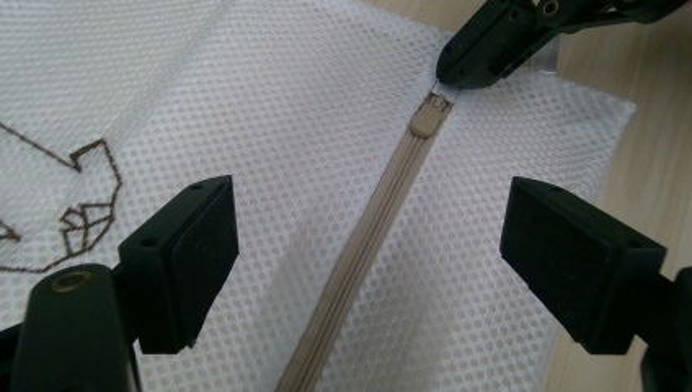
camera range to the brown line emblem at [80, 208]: 13.9 cm.
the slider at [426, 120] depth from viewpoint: 16.0 cm.
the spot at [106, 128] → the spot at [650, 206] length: 24.1 cm.
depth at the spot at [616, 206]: 15.4 cm.
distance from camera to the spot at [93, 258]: 13.3 cm.
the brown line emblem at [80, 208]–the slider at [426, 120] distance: 14.9 cm.
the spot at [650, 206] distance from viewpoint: 15.6 cm.
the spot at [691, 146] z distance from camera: 16.7 cm.
